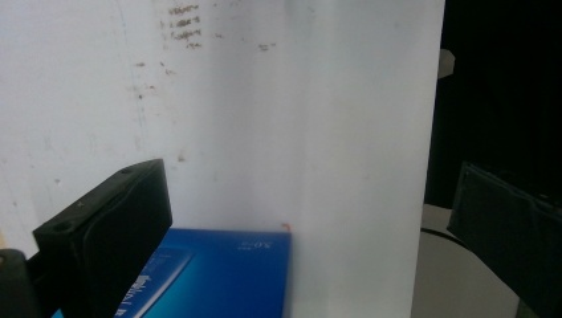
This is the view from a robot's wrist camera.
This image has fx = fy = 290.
Depth of pixel 358,20 from the viewer?
26.2 centimeters
Please report the distance between the lens and pixel 469,118.
39.6 centimeters
Which is nearer to us in this shot, pixel 73,260 or pixel 8,134?
pixel 73,260
Can you tell how much farther the camera is from pixel 312,106 than from pixel 533,245?
22.0 centimeters
From where this photo was taken, how far away is pixel 432,293?
114.5 centimeters
